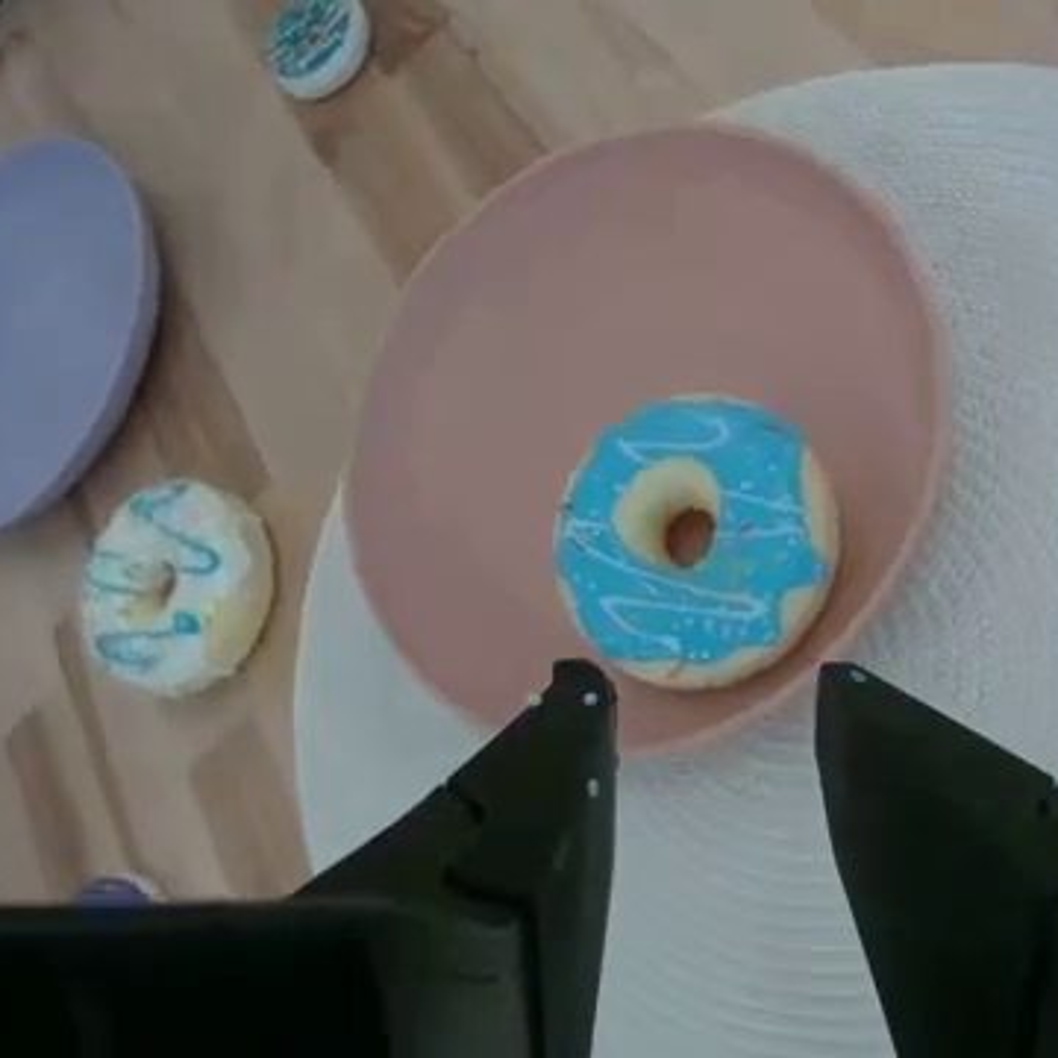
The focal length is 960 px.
I want a half-size crop that excludes the blue-iced donut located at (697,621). Which half do I discard, right or left?
Answer:
Right.
With x increasing rightward, is the step dx from the image centre to the blue-iced donut positive?
Answer:
Yes.
